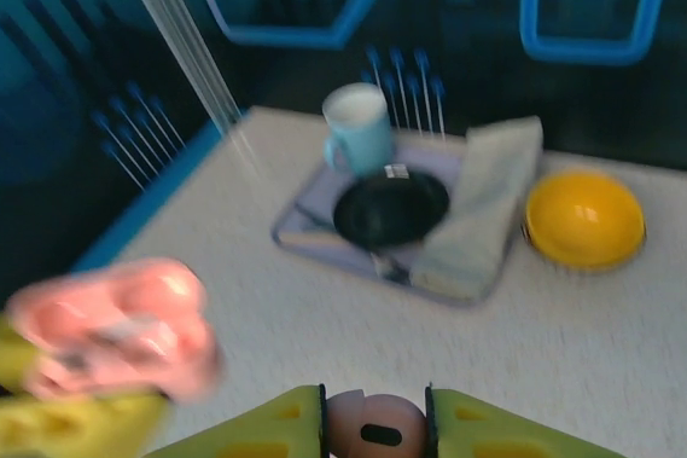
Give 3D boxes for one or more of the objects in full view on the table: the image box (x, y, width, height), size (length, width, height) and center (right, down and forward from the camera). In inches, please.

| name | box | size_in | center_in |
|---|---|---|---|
| yellow bowl | [525, 172, 121, 97] | [4.4, 4.1, 3.1] | [9.9, 0.3, 19.1] |

